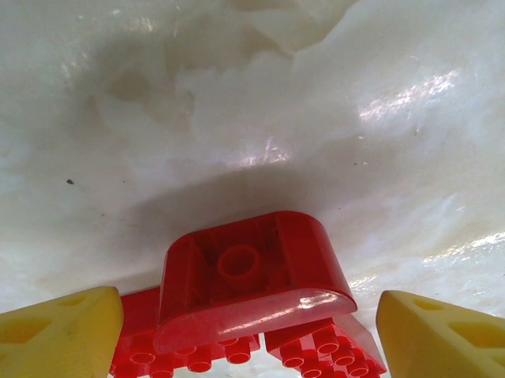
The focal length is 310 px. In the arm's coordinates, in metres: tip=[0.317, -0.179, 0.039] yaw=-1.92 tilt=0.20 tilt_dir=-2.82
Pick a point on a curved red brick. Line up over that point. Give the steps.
Curved red brick: pixel (252, 272)
Spot straight below the gripper: (249, 304)
Error right in the picture ≈ 0.001 m
Error up in the picture ≈ 0.013 m
Picture right, in the arm's axes = (cos(yaw), sin(yaw)) = (cos(-1.92), sin(-1.92)) = (-0.342, -0.940)
Picture up, in the arm's axes = (-sin(yaw), cos(yaw)) = (0.940, -0.342)
Move = error right × picture right + error up × picture up = 0.001 × (-0.342, -0.940) + 0.013 × (0.940, -0.342) = (0.012, -0.005) m
Goal = tip + move = (0.317, -0.179) + (0.012, -0.005) = (0.329, -0.184) m
Length of the move = √(0.012² + (-0.005)²) = 0.013 m
Lined up already (within 0.02 m)? 0.013 < 0.02, so yes
